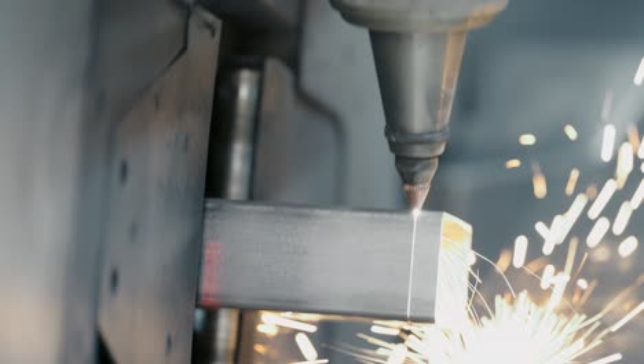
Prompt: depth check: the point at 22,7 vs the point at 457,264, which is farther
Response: the point at 457,264

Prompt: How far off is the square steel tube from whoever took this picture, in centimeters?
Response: 96.1 cm

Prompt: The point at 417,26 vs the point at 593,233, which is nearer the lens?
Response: the point at 417,26

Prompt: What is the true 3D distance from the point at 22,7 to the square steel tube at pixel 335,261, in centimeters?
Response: 24.8 cm

